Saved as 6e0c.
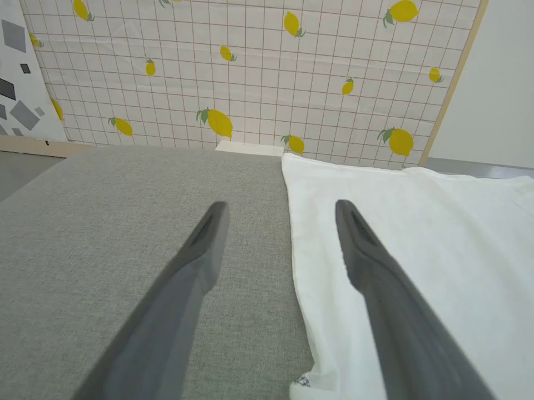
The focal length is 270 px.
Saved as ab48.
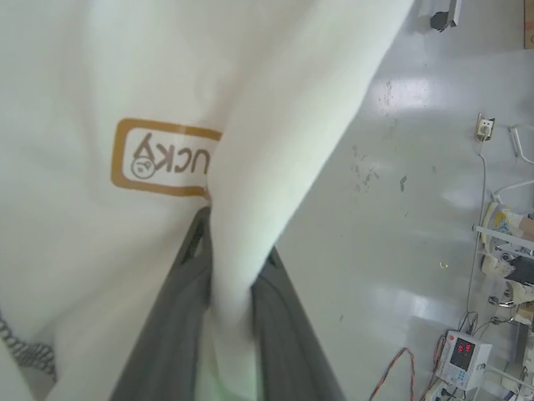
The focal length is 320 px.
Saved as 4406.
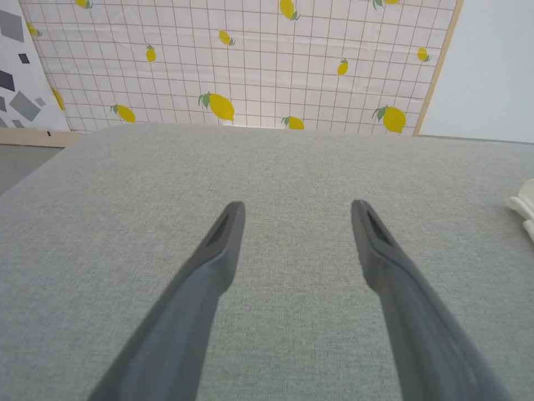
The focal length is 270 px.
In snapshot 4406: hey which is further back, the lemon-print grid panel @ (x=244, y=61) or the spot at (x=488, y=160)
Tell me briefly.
It's the lemon-print grid panel @ (x=244, y=61).
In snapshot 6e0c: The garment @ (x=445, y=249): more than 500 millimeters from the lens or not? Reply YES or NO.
NO.
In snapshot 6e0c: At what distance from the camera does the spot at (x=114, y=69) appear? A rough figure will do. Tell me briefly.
834 millimeters.
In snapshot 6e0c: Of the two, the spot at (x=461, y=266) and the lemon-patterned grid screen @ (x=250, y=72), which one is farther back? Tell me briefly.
It's the lemon-patterned grid screen @ (x=250, y=72).
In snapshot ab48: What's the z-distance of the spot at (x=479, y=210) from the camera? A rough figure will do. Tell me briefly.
The depth is 1770 millimeters.
